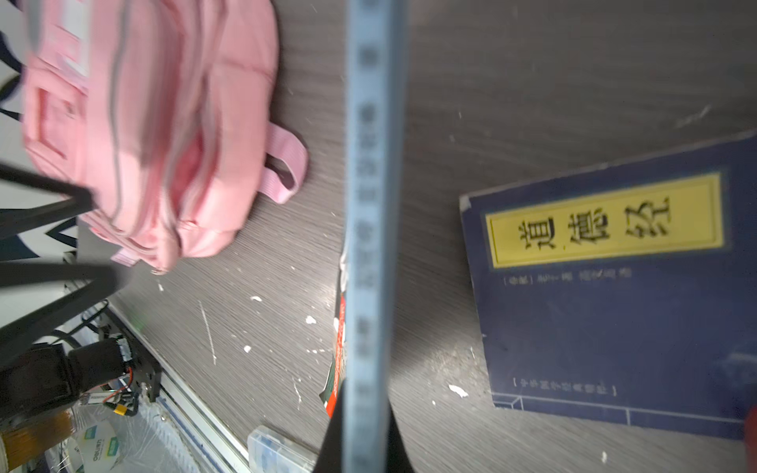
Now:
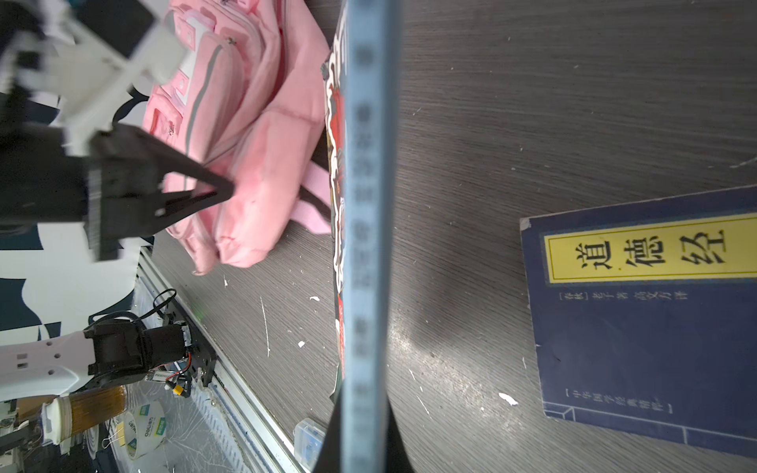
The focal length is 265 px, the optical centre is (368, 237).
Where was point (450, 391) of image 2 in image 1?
[401, 386]
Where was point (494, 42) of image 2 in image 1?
out of view
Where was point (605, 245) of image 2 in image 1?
[548, 222]
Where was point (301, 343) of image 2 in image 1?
[247, 348]
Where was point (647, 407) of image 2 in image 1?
[592, 391]
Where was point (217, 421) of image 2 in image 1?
[170, 436]
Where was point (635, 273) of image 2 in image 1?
[579, 252]
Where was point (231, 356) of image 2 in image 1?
[177, 367]
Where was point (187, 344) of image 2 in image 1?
[126, 359]
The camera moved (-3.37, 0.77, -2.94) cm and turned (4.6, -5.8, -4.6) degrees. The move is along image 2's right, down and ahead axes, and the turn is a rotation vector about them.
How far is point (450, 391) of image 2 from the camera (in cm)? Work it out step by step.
Same point in image 1: (401, 386)
Lens distortion: small, but non-square pixels can throw off triangulation
Depth by eye ≈ 22.8 cm
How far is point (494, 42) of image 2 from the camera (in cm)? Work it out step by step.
Same point in image 1: out of view, so can't triangulate
Depth by eye ≈ 21.4 cm
